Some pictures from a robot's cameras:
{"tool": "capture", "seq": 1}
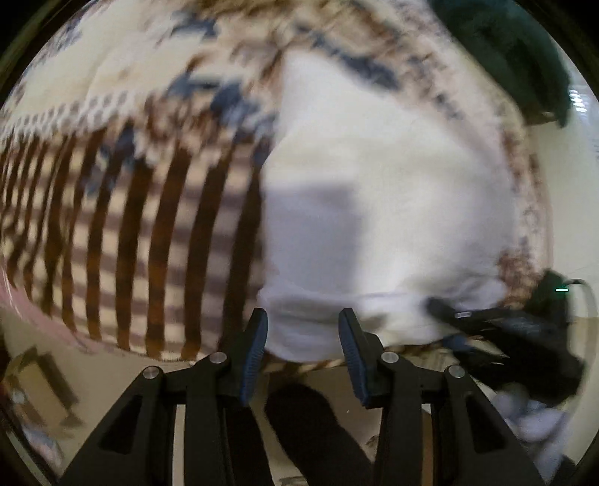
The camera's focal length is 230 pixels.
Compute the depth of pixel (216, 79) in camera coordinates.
approx. 0.149 m
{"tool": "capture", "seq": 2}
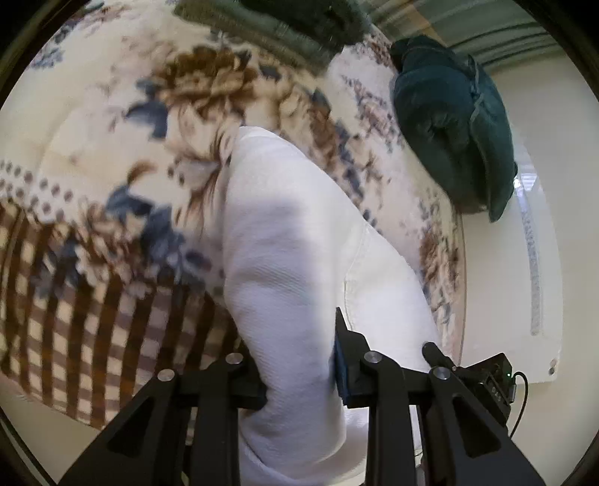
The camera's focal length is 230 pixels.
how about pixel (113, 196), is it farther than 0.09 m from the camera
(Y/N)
Y
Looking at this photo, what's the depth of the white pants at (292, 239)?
approx. 0.095 m
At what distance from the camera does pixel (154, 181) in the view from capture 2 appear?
approx. 0.184 m
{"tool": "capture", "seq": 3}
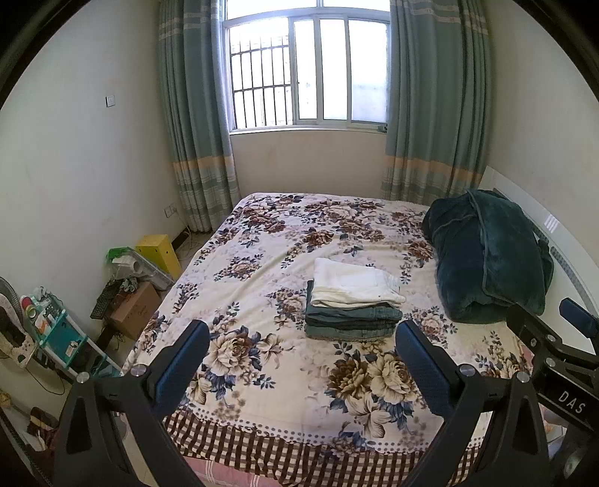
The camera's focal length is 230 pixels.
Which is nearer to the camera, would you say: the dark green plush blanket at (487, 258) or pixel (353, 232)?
the dark green plush blanket at (487, 258)
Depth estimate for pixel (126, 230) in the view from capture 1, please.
approx. 0.138 m
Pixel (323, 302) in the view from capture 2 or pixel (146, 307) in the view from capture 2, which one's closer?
pixel (323, 302) in the view from capture 2
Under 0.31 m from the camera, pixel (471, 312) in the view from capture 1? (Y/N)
Y
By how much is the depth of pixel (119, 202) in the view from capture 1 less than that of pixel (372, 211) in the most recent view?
1.345 m
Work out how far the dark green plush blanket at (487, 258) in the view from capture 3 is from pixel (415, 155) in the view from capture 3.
approx. 1.123 m
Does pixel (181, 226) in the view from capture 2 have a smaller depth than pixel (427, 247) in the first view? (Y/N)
N
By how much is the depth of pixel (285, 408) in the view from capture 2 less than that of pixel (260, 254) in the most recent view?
1.099 m
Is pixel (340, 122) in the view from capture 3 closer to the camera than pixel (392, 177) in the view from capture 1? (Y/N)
N
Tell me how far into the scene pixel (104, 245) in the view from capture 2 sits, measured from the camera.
approx. 0.149 m
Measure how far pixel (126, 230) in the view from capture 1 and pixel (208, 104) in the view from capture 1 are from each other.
approx. 0.122 m
